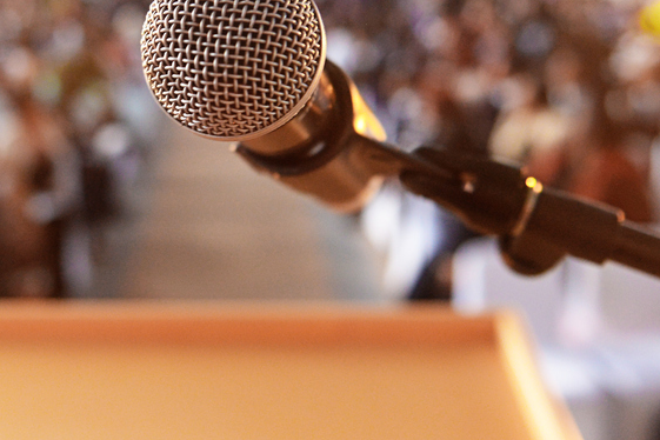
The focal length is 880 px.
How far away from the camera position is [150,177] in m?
8.00

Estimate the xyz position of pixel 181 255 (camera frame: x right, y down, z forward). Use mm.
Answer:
(-1023, 247, 6018)

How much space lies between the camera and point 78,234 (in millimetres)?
5205

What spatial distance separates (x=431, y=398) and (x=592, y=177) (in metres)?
3.02

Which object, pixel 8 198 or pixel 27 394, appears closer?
pixel 27 394

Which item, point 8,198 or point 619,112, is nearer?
point 8,198

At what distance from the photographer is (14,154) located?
4.20m

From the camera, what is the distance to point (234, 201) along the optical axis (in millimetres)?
7281

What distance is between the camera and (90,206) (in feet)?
18.6

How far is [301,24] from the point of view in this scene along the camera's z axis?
561 millimetres

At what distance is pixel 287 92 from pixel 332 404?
520mm

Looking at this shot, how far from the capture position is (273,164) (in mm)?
617

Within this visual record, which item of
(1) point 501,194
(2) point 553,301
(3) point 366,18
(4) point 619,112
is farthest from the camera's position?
(3) point 366,18

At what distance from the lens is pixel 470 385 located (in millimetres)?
1040

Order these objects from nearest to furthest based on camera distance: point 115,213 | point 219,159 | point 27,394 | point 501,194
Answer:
point 501,194, point 27,394, point 115,213, point 219,159

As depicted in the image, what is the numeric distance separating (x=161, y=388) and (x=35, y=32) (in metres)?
8.62

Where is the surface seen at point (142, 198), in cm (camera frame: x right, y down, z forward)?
(-159, -18, 735)

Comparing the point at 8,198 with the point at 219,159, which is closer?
the point at 8,198

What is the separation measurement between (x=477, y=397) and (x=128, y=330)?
412mm

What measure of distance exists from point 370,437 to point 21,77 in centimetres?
564

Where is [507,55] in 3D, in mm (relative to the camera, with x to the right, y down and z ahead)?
(1275, -1213, 6660)

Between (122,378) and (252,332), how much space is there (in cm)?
17

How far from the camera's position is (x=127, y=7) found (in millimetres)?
12488
